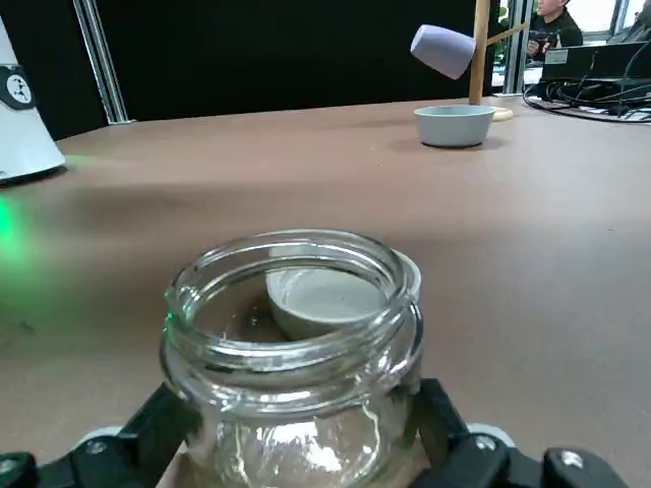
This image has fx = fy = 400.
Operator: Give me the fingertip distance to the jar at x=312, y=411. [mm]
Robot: 43 millimetres
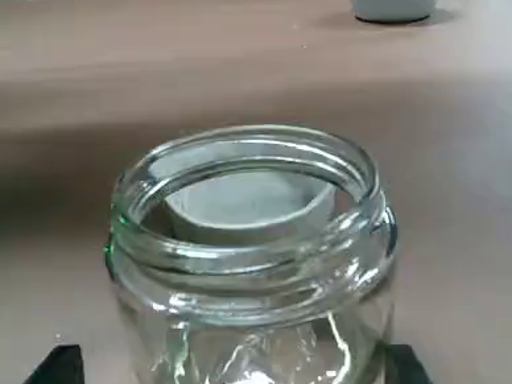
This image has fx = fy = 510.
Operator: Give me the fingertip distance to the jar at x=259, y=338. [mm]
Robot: 8 millimetres
